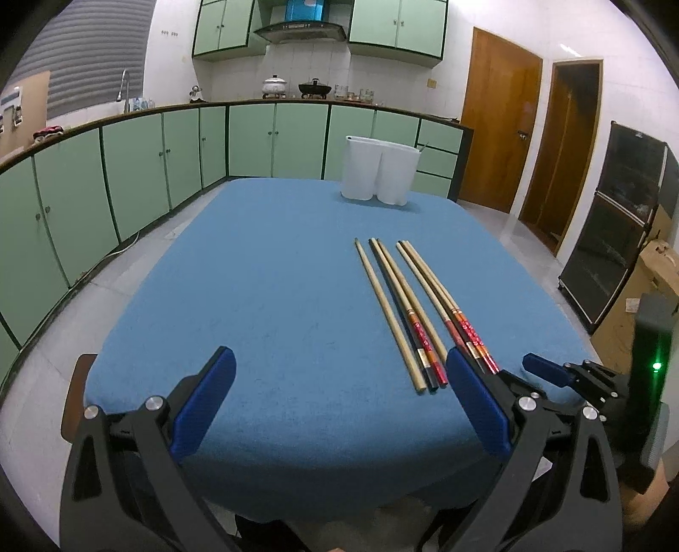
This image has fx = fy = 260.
Input: Distance of point [500, 341] from camera < 0.1 m?
Options: No | Yes
Output: No
Input: Next: point [259, 201] or point [399, 103], which is closer to the camera?
Options: point [399, 103] | point [259, 201]
Output: point [259, 201]
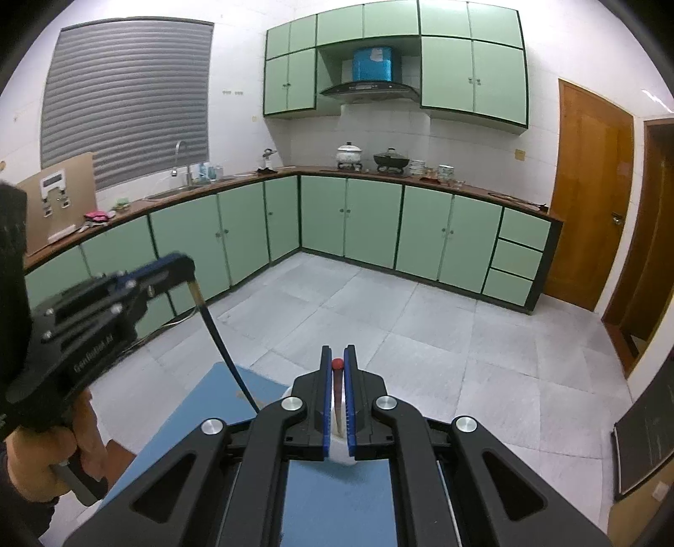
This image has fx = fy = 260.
Input: Distance of point [507, 176] from camera < 4 m?
Options: Yes | No
Output: Yes
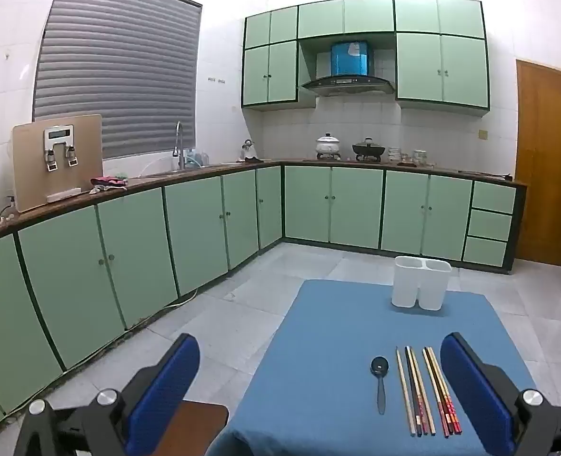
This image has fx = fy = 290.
Input: Distance of point [225, 128] from camera < 1 m?
Options: Yes | No
Output: No
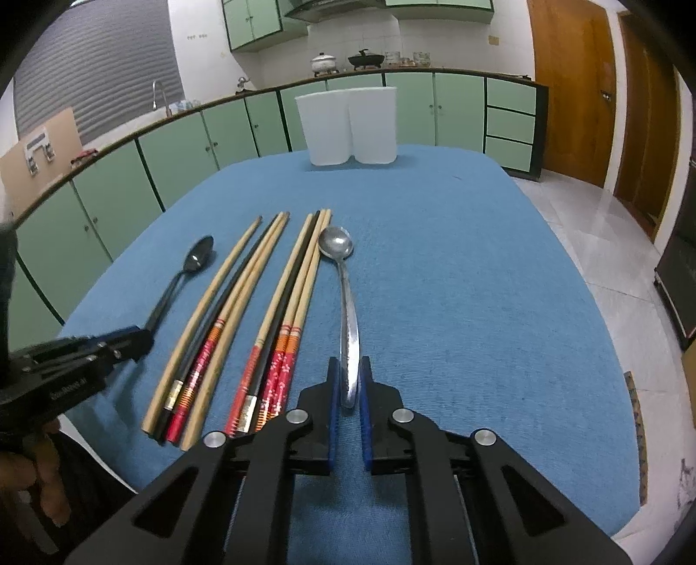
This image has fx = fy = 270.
Input: Distance of point [235, 266] from camera < 0.5 m?
Options: No | Yes
Output: Yes
